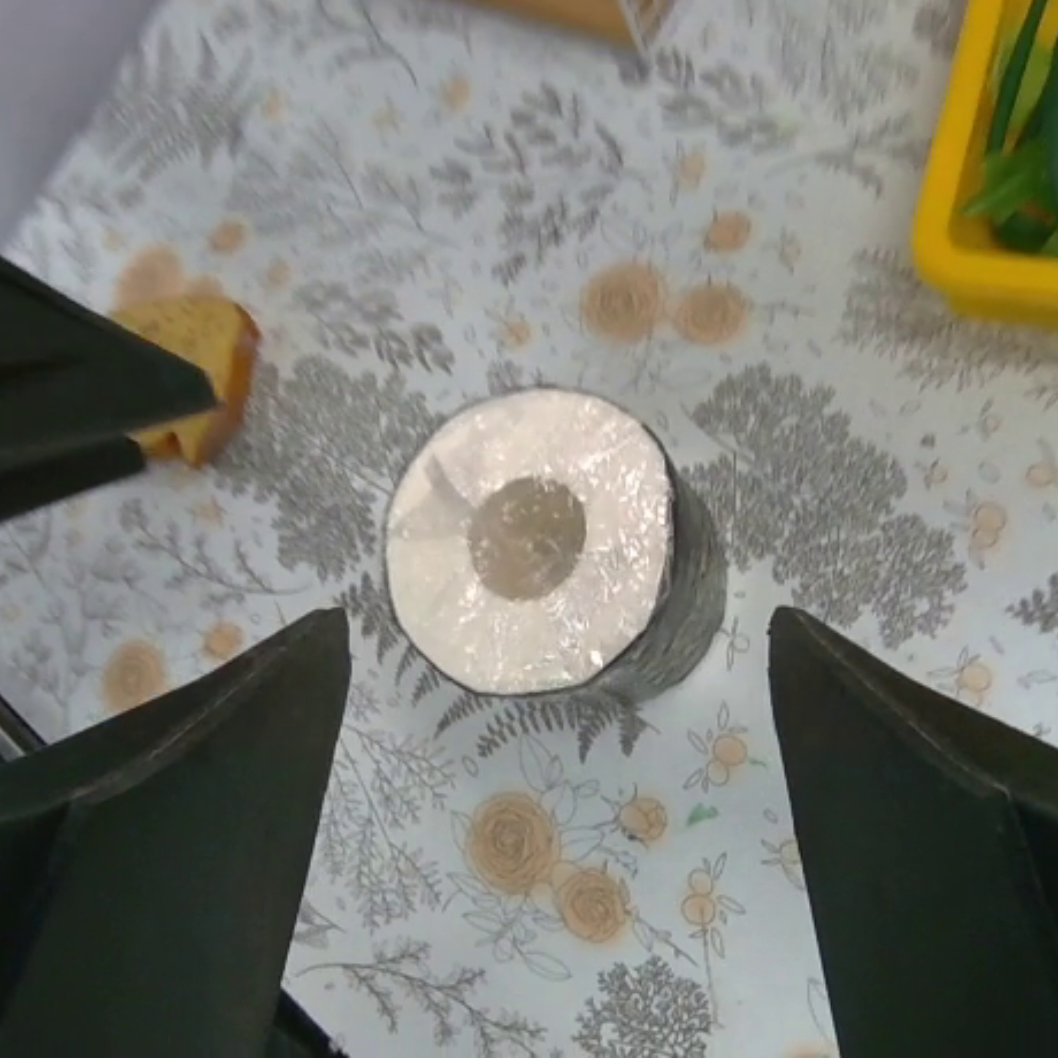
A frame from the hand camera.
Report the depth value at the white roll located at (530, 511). 28.6 cm
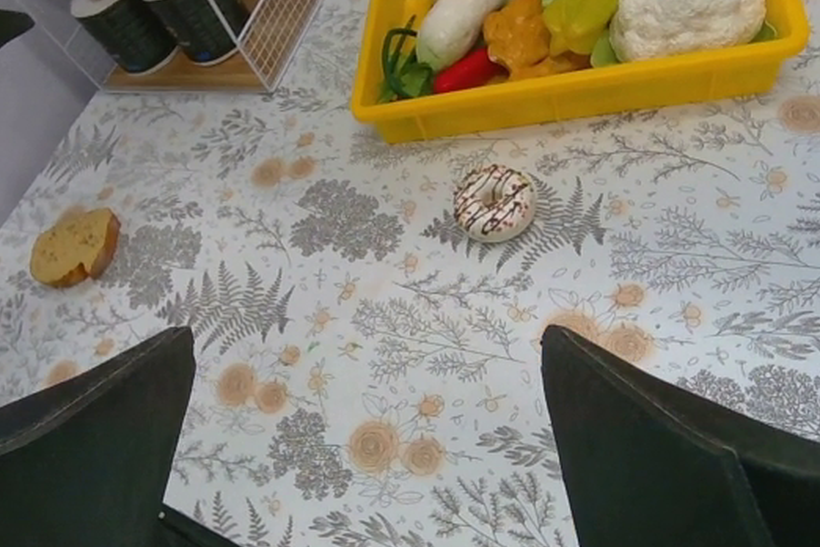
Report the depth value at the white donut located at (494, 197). 52.4 cm
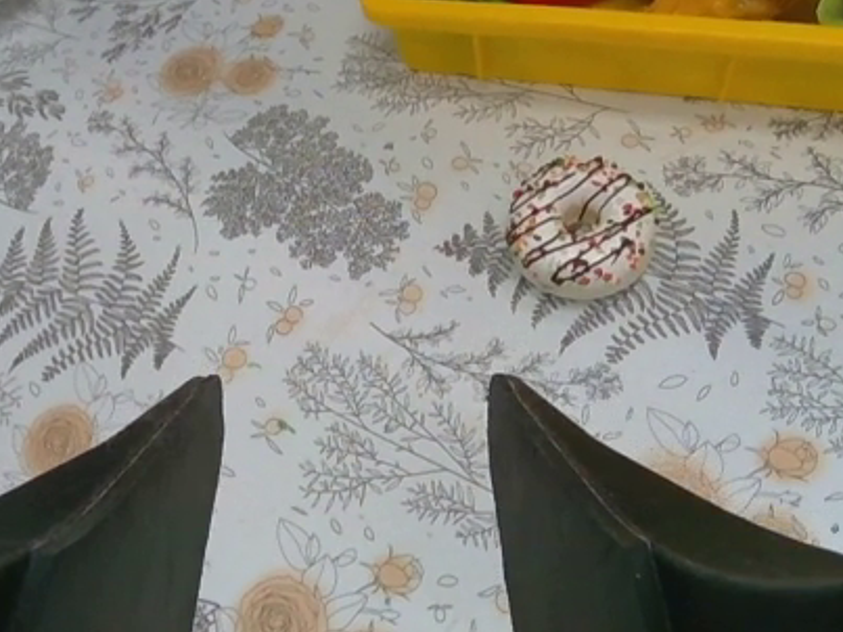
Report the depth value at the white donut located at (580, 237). 37.2 cm
